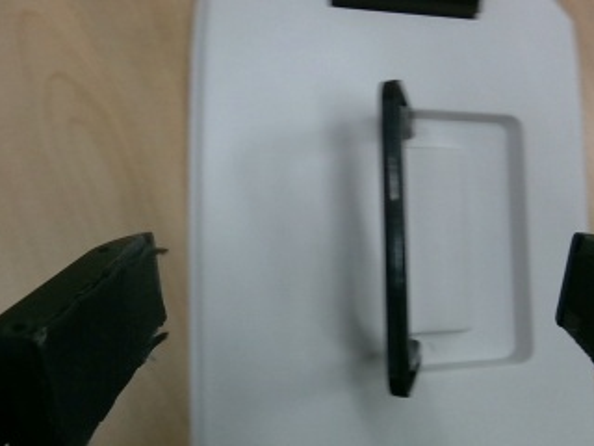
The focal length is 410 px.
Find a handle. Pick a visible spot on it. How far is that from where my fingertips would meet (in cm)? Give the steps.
Where the fingertips would meet: pixel (357, 246), depth: about 11.2 cm
Handle: pixel (396, 112), depth: about 13.2 cm
Ahead = object depth - fingertip depth = 13.2 - 11.2 = 2.0 cm
Right of the fingertips: about 1.4 cm
Down from the fingertips: about -4.3 cm
Total distance = sqrt(ahead^2 + right^2 + down^2) = sqrt(2.0^2 + 1.4^2 + (-4.3)^2) = 4.9 cm
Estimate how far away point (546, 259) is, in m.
0.181
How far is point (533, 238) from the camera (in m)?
0.181
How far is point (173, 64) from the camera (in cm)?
18.4
